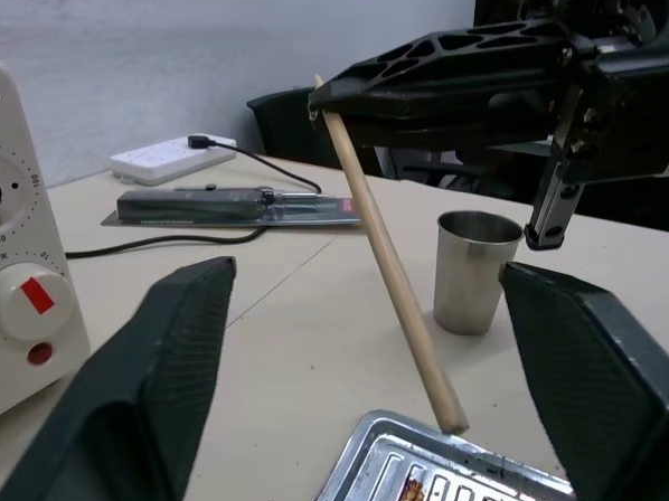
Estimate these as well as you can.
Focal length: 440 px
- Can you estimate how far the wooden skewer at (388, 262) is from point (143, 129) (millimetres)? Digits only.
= 714
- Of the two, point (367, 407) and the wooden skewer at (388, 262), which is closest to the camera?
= wooden skewer at (388, 262)
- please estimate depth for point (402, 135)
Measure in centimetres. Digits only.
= 13.7
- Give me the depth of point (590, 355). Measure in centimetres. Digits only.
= 6.8
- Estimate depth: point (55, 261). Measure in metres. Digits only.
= 0.223
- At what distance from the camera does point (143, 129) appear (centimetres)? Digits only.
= 71.1
